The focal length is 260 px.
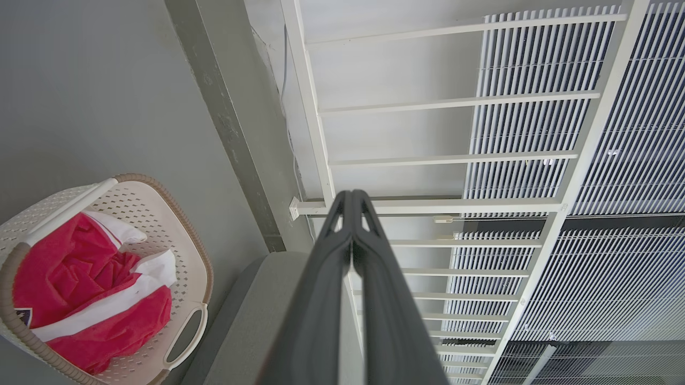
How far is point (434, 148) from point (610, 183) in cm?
62.3

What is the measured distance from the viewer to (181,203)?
22.97 inches

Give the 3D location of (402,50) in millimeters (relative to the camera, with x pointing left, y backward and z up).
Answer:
(-203, -862, 440)

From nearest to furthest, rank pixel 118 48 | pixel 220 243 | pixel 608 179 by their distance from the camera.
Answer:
pixel 118 48 → pixel 220 243 → pixel 608 179

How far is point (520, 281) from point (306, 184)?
1046mm

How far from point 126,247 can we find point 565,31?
1040 mm

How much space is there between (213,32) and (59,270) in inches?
22.01

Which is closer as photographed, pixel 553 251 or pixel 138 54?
pixel 138 54

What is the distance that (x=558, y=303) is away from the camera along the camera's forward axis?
118.6 cm

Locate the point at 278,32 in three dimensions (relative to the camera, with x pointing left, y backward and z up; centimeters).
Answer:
(20.6, -84.8, 49.1)

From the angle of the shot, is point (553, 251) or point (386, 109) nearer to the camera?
point (386, 109)

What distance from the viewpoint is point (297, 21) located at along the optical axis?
660 millimetres

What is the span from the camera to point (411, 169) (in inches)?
41.75

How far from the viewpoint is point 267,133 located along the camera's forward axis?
85.9 centimetres

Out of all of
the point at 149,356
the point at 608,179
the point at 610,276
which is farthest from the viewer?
the point at 610,276

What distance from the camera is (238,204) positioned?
80.3 cm

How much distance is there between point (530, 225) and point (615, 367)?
57.05 inches

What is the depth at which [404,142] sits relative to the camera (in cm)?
104.1

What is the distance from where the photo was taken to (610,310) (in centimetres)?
116.8

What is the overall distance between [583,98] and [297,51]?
0.77 metres

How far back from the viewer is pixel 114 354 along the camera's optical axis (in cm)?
33.1

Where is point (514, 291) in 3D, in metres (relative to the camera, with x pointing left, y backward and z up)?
(-0.794, -1.167, -0.503)
